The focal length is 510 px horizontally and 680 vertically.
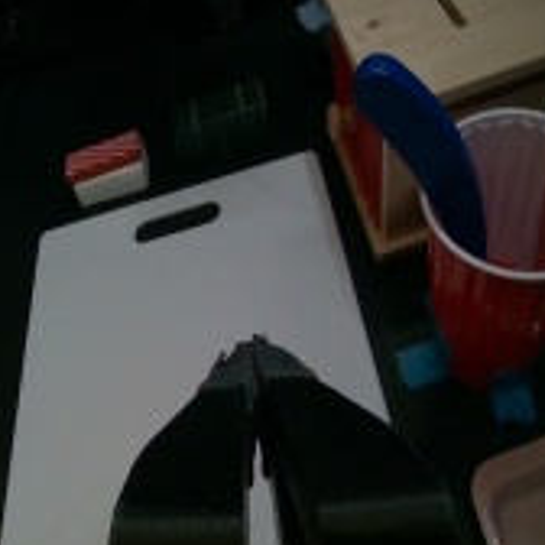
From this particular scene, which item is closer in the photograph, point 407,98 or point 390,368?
point 407,98

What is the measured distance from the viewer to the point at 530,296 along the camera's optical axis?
10.32 inches

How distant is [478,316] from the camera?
11.19 inches

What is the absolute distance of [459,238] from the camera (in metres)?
0.292

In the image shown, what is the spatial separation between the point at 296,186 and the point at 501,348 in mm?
216

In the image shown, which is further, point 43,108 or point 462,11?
point 43,108

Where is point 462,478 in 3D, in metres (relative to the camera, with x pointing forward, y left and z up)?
(0.310, -0.113, -0.093)

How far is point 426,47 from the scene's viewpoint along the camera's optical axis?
352mm

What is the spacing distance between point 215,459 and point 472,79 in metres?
0.297

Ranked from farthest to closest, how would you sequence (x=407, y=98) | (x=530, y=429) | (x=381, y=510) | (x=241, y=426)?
(x=530, y=429), (x=407, y=98), (x=241, y=426), (x=381, y=510)

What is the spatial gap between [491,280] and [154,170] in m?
0.346

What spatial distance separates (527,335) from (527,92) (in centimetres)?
12.5

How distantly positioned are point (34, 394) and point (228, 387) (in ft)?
1.075

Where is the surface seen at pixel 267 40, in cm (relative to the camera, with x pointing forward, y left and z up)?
(60.9, 0.7, 20.4)

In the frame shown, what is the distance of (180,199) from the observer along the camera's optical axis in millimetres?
477

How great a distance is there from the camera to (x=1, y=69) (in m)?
0.657

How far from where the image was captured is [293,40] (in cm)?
59.8

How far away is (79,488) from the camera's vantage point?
33.3 centimetres

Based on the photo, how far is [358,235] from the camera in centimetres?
42.4

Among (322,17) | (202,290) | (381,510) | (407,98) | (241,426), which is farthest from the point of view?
(322,17)

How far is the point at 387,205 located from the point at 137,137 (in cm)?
24.9

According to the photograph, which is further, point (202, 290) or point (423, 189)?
point (202, 290)

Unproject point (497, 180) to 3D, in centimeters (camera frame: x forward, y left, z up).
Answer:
(32.4, -13.7, 4.2)
